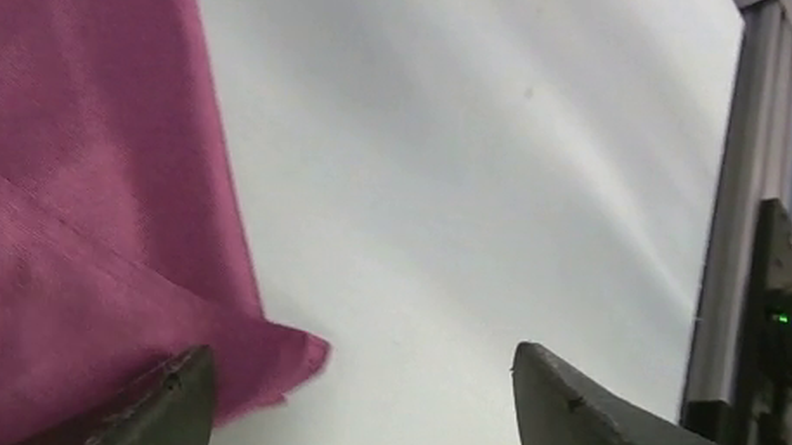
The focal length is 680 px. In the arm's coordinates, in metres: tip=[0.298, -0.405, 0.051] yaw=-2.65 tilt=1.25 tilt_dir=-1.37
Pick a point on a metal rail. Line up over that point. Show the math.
Metal rail: at (754, 206)
Where the gripper would land: (278, 375)
Error right in the picture ≈ 0.358 m
Error up in the picture ≈ 0.135 m
Picture right, in the arm's axes = (cos(yaw), sin(yaw)) = (cos(-2.65), sin(-2.65)) = (-0.882, -0.472)
Picture up, in the arm's axes = (-sin(yaw), cos(yaw)) = (0.472, -0.882)
Move = error right * picture right + error up * picture up = 0.358 * (-0.882, -0.472) + 0.135 * (0.472, -0.882) = (-0.252, -0.288) m
Target = tip + move = (0.298, -0.405) + (-0.252, -0.288) = (0.046, -0.693) m
Length of the move = sqrt((-0.252)^2 + (-0.288)^2) = 0.383 m
Already lined up (within 0.02 m)? 0.383 >= 0.02, so no
